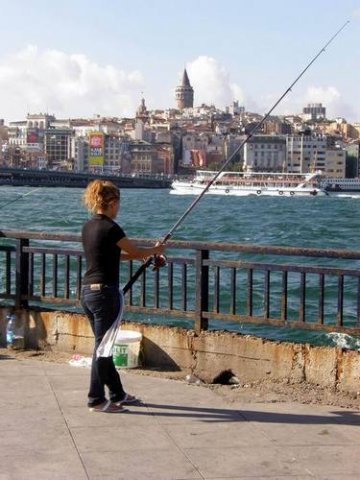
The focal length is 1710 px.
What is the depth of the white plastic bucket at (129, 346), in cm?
1307.5
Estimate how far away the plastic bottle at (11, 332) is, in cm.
1440.4
